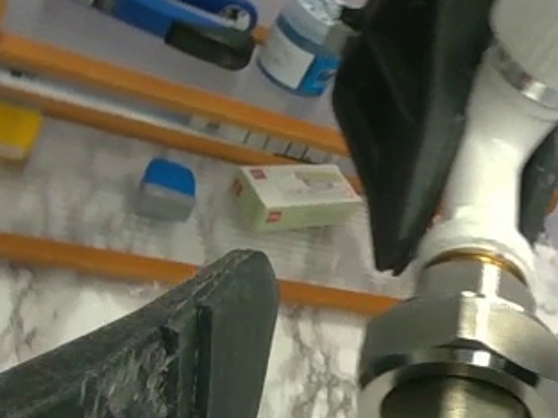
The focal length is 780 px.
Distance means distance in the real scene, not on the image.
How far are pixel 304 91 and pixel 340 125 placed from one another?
0.427 m

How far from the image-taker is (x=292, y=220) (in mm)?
737

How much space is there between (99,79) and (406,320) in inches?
17.63

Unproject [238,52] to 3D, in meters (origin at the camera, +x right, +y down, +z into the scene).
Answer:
(-0.029, -0.122, 0.623)

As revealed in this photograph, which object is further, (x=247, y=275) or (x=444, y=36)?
(x=444, y=36)

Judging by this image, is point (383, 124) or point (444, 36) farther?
point (383, 124)

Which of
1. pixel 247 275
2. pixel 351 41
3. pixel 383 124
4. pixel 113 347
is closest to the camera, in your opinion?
pixel 113 347

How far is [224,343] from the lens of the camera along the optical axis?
126 mm

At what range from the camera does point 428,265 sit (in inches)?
6.49

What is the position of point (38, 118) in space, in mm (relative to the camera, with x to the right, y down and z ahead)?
(-188, -74, 688)

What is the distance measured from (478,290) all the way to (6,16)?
1.774ft

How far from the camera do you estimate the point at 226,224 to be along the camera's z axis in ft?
2.429

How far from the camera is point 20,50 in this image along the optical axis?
540 mm

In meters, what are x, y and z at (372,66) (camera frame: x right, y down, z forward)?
(0.028, -0.043, 0.231)

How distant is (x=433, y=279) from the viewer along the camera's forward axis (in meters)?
0.159

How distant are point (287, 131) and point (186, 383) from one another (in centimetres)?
50.6

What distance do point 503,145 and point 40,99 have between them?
22.60 inches

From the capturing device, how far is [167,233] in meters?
0.703

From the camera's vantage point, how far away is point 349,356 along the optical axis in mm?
692

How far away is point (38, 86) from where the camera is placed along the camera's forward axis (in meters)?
0.697

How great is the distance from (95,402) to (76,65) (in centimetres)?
49.4

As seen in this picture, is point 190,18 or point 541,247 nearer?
point 190,18

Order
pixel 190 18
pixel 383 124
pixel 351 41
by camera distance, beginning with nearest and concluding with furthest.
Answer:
pixel 383 124 < pixel 351 41 < pixel 190 18
